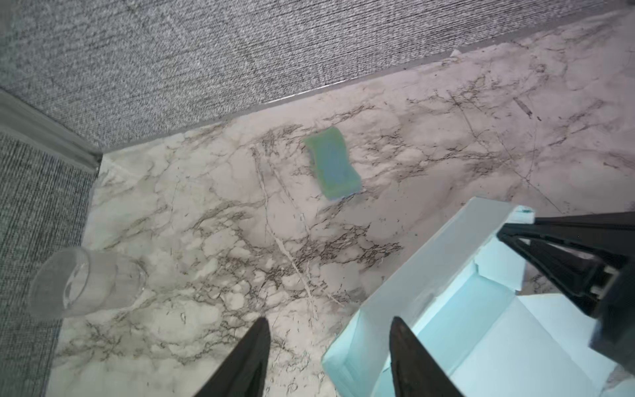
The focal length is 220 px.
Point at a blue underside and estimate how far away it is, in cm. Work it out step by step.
Location: (331, 164)
Edge pixels: (318, 132), (345, 197)
Apparent size = sqrt((345 - 318)^2 + (197 - 132)^2) = 70 px
True size: about 11.4 cm
Depth = focal length * true size / apparent size = 220 * 11.4 / 70 = 35.8 cm
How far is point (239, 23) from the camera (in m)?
0.37
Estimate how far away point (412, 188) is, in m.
0.35
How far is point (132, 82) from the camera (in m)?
0.41
